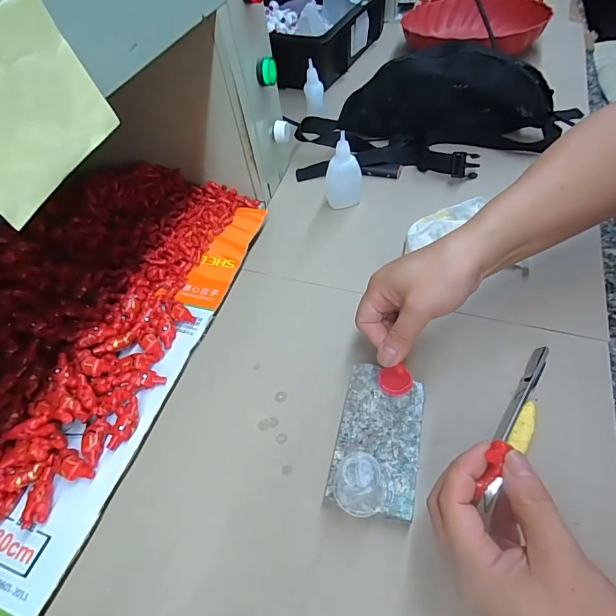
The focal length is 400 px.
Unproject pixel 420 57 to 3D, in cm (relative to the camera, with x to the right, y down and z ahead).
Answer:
(14.9, -33.2, 53.1)

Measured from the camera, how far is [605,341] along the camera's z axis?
0.35 metres

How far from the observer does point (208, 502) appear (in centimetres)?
30.4

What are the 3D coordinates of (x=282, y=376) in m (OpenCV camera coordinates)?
(-0.023, 0.063, 0.367)

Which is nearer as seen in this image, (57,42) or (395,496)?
(57,42)

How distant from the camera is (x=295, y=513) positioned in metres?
0.29

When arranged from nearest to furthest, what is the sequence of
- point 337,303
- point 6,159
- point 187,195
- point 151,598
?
point 6,159 → point 151,598 → point 337,303 → point 187,195

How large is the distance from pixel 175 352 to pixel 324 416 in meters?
0.15

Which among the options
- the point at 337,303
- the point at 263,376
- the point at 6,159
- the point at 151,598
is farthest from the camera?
the point at 337,303

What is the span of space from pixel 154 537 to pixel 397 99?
0.56 meters

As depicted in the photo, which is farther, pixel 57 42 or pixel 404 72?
pixel 404 72

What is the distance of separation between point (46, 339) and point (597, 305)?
52.3cm

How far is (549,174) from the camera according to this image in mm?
309

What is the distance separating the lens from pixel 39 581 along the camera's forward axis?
0.899 ft

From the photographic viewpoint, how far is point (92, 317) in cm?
38.9

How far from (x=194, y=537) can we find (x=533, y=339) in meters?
0.33

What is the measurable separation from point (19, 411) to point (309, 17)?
2.304 ft

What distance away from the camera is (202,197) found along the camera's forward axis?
509 millimetres

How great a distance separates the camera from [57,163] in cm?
22.8

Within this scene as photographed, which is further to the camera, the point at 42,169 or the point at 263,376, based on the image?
the point at 263,376

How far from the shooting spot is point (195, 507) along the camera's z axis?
0.30 metres

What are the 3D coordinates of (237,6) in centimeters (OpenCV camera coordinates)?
(-6.6, -28.1, 37.4)
